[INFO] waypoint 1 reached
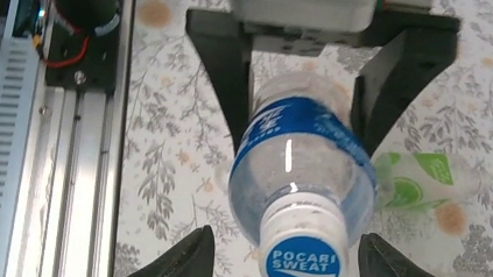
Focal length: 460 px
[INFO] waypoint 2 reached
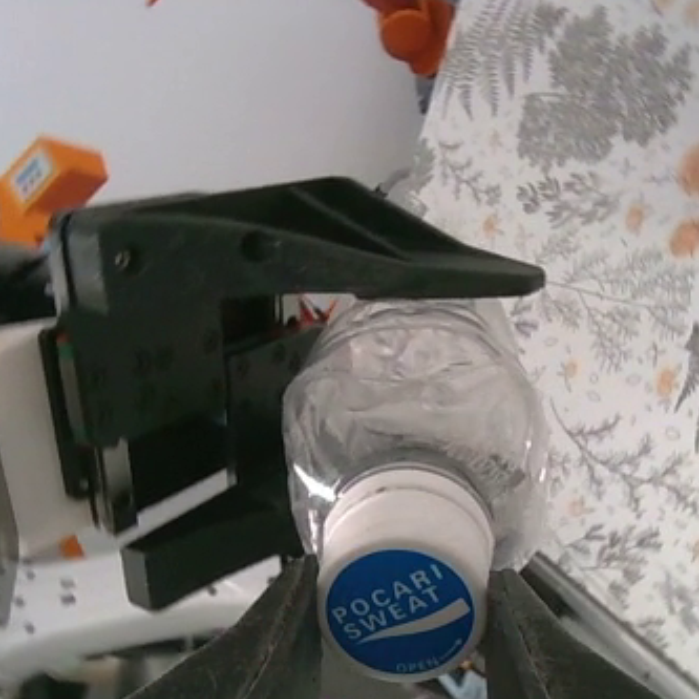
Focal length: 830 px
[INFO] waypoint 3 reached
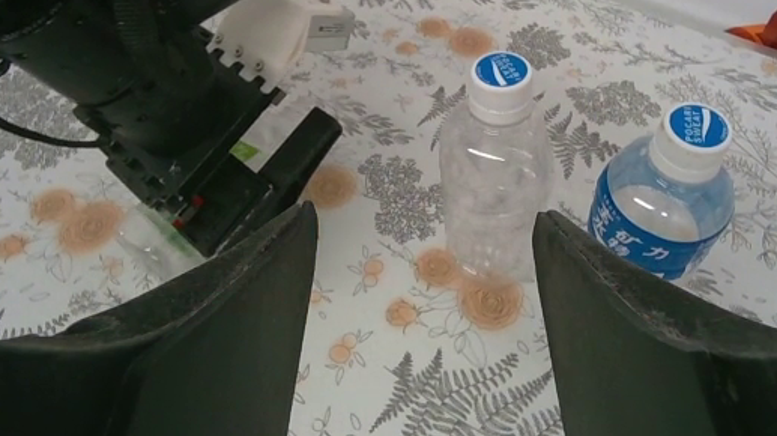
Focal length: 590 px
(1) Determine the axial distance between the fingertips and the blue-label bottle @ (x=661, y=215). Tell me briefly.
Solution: Something like 6.9 centimeters.
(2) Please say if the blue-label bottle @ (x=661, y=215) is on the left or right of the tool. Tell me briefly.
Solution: My answer: right.
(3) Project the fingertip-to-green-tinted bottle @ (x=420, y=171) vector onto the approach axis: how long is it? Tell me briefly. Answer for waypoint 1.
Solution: Around 24.9 centimeters forward.
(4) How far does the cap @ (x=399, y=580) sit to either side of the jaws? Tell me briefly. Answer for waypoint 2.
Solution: 0.1 centimeters left or so.
